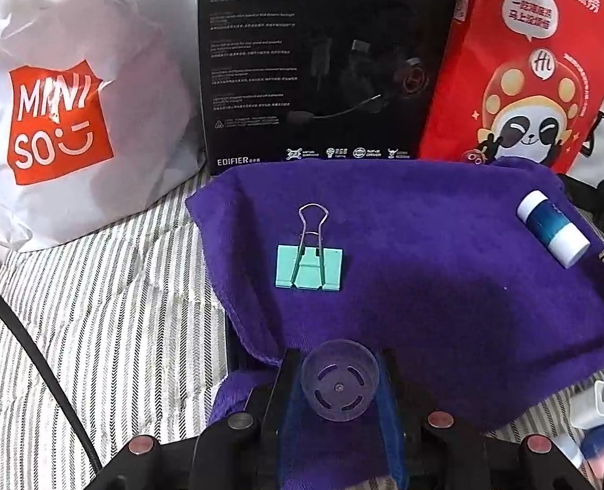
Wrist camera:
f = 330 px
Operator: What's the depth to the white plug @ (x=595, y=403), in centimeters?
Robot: About 12.6cm.
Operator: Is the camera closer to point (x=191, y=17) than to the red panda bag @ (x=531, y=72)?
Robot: Yes
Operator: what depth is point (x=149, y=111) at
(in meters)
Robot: It's about 0.210m away.
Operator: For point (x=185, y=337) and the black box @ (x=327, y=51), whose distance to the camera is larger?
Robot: The more distant is the black box @ (x=327, y=51).
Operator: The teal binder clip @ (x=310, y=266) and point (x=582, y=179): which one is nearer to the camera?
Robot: That would be the teal binder clip @ (x=310, y=266).
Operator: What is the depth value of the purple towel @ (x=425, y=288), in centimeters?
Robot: I'd estimate 21.6cm.
